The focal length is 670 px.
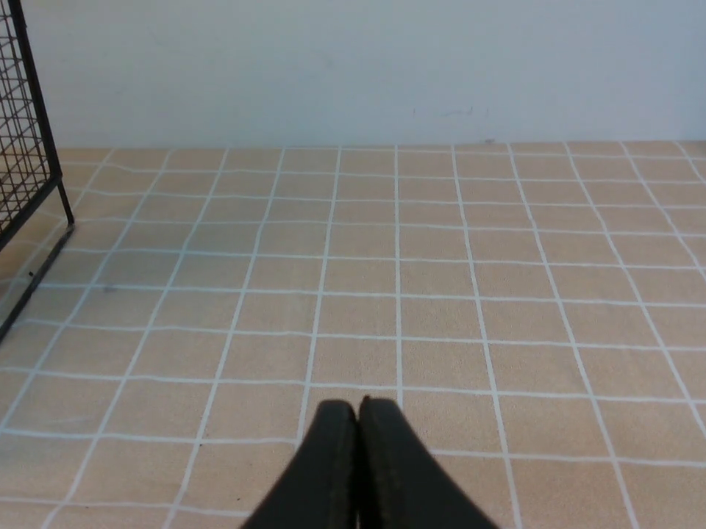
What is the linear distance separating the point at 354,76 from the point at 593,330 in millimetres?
281

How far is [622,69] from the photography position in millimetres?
544

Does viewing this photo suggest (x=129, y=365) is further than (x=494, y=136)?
No

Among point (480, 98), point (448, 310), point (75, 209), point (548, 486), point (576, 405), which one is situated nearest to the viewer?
point (548, 486)

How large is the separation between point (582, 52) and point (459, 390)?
1.079 ft

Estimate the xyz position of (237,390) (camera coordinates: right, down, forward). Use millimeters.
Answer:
(-58, 63, 333)

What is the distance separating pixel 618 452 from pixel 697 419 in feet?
0.161

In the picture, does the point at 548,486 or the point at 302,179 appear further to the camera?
the point at 302,179

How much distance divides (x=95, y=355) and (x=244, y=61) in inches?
10.93

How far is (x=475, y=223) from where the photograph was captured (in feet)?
1.538

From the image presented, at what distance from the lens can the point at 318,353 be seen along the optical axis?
14.06 inches

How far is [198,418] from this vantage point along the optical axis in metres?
0.317

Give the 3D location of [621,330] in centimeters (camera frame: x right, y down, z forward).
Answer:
(15.0, 3.7, 37.9)

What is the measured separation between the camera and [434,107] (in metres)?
0.557

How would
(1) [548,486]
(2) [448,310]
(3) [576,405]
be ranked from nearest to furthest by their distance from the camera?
(1) [548,486], (3) [576,405], (2) [448,310]

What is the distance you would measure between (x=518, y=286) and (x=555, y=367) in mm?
71

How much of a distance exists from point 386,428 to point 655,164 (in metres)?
0.517

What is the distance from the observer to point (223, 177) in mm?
520

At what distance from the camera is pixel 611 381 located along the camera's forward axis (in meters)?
0.345

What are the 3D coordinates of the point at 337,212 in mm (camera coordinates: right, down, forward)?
(-11, -37, 480)

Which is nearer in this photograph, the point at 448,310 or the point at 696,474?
the point at 696,474

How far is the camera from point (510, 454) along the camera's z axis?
0.305m

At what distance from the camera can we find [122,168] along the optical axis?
530mm
